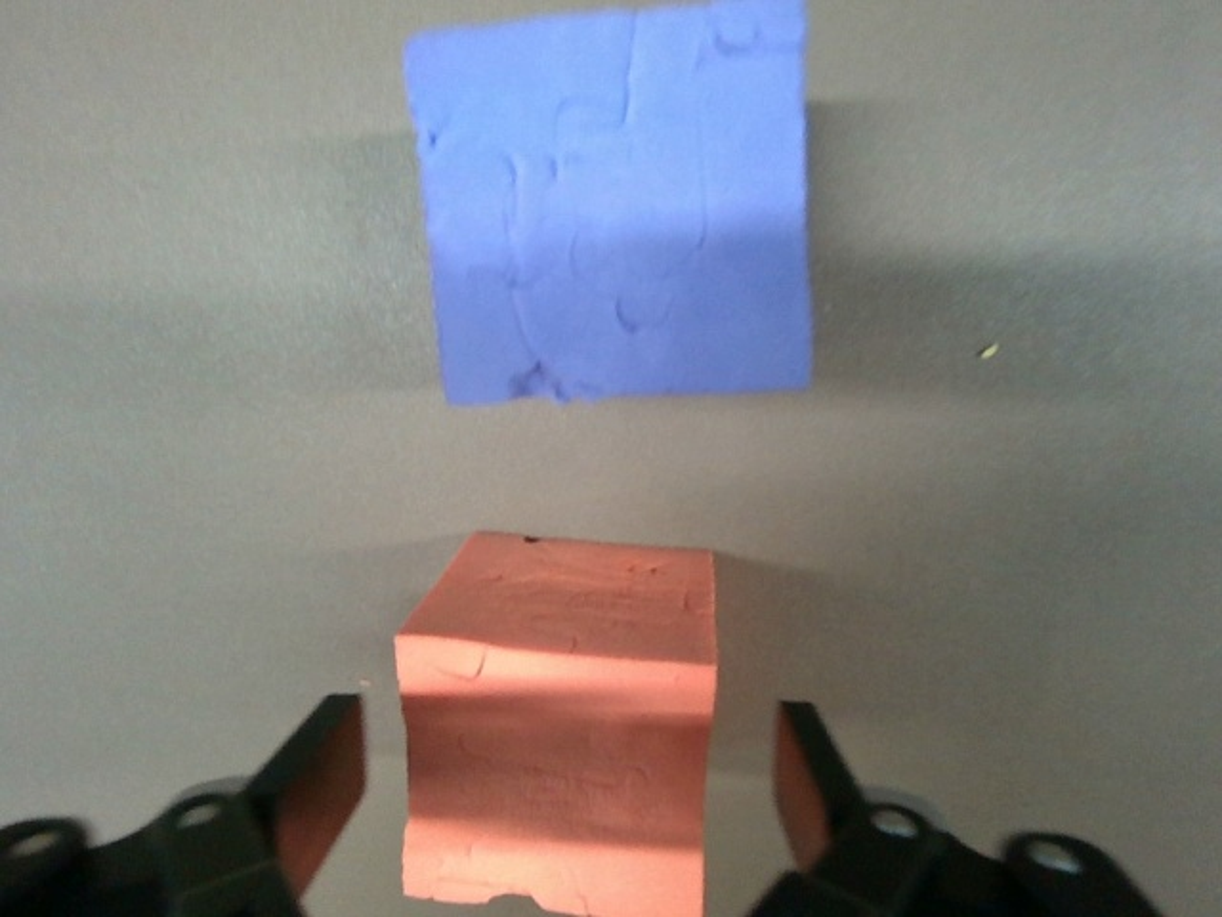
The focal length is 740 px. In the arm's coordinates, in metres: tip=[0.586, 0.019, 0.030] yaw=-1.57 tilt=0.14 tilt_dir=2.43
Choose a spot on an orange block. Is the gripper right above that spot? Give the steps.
Orange block: at (556, 736)
Where the gripper would land: (570, 746)
Gap right in the image ≈ 0.002 m
Gap up in the image ≈ 0.017 m
Image right, in the arm's axes = (cos(yaw), sin(yaw)) = (cos(-1.57), sin(-1.57)) = (0.001, -1.000)
Image up, in the arm's axes = (-sin(yaw), cos(yaw)) = (1.000, 0.001)
Move = gap right × image right + gap up × image up = 0.002 × (0.001, -1.000) + 0.017 × (1.000, 0.001) = (0.017, -0.002) m
Goal = tip + move = (0.586, 0.019) + (0.017, -0.002) = (0.603, 0.017) m
Length of the move = √(0.017² + (-0.002)²) = 0.017 m
Lined up (within 0.02 m)? 0.017 < 0.02, so yes
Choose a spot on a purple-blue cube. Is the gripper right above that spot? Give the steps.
Purple-blue cube: at (613, 201)
Where the gripper would land: (570, 746)
Gap right in the image ≈ 0.015 m
Gap up in the image ≈ 0.111 m
Image right, in the arm's axes = (cos(yaw), sin(yaw)) = (cos(-1.57), sin(-1.57)) = (0.001, -1.000)
Image up, in the arm's axes = (-sin(yaw), cos(yaw)) = (1.000, 0.001)
Move = gap right × image right + gap up × image up = 0.015 × (0.001, -1.000) + 0.111 × (1.000, 0.001) = (0.111, -0.015) m
Goal = tip + move = (0.586, 0.019) + (0.111, -0.015) = (0.697, 0.004) m
Length of the move = √(0.111² + (-0.015)²) = 0.112 m
Lined up (within 0.02 m)? 0.112 ≥ 0.02, so no
